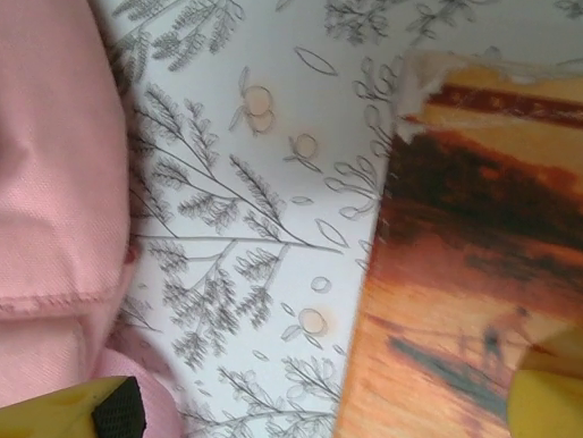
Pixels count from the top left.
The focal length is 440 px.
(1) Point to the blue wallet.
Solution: not visible
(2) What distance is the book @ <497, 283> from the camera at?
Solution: 8.7 cm
